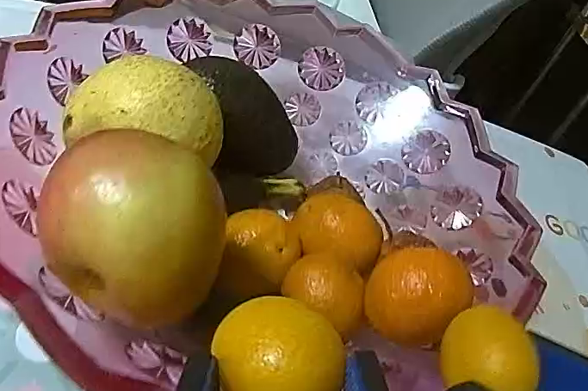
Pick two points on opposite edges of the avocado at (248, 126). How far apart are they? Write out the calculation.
Real span ≈ 6.4 cm
Edge pixels: (231, 59), (262, 177)
Apparent span = √((262 - 231)² + (177 - 59)²) = 122 px
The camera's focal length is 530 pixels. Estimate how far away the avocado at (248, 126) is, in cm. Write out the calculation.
Depth = focal length · real span / apparent span = 530 · 6.4 / 122 = 27.8 cm
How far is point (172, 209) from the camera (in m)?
0.152
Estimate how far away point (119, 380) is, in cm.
14.4
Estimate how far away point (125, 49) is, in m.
0.276
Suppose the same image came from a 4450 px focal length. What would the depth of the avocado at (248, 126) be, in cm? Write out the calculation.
Depth = focal length · real span / apparent span = 4450 · 6.4 / 122 = 233.4 cm
